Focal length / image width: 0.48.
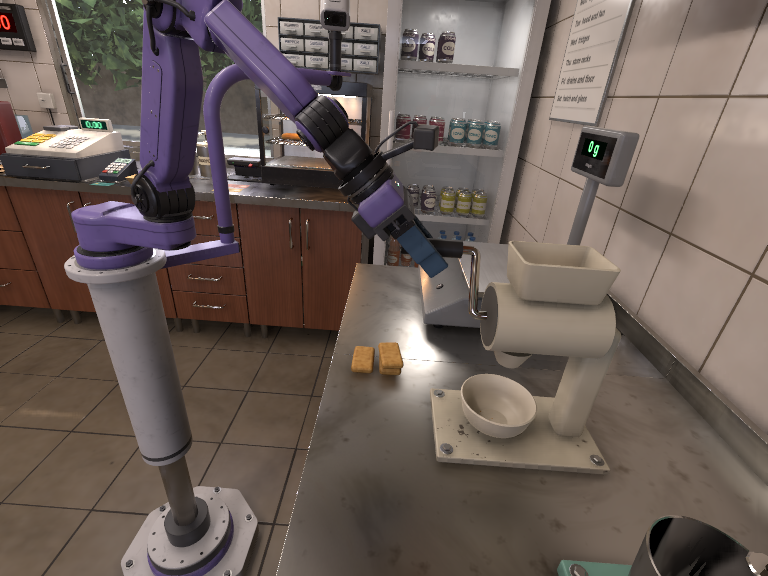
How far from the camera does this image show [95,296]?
72.8 cm

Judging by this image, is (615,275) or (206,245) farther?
(206,245)

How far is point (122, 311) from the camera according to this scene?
742mm

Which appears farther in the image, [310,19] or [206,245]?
[310,19]

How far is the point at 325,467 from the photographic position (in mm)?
511

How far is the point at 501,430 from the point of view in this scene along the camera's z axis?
52.2 centimetres

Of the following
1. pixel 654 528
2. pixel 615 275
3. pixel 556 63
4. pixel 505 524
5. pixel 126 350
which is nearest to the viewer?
pixel 654 528

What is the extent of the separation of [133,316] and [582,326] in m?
0.795

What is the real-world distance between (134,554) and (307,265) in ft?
4.118

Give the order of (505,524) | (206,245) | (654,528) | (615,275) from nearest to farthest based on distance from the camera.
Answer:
1. (654,528)
2. (615,275)
3. (505,524)
4. (206,245)

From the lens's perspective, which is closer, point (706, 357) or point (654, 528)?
point (654, 528)

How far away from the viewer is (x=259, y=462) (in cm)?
147.8

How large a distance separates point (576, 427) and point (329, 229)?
1.472 m

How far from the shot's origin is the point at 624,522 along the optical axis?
46.9 centimetres

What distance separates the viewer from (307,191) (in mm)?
1906

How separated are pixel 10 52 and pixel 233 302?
186.0 centimetres

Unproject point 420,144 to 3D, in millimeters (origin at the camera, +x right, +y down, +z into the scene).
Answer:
(41, -160, 423)

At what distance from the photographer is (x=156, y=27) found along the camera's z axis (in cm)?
48.8

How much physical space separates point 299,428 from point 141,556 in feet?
2.144

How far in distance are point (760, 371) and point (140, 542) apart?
156.6cm

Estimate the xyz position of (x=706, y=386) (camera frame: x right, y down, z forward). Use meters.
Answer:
(0.543, 0.166, 0.640)

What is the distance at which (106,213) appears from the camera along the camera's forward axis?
26.70 inches

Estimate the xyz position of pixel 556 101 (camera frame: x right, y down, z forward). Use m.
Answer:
(0.614, -0.664, 1.355)
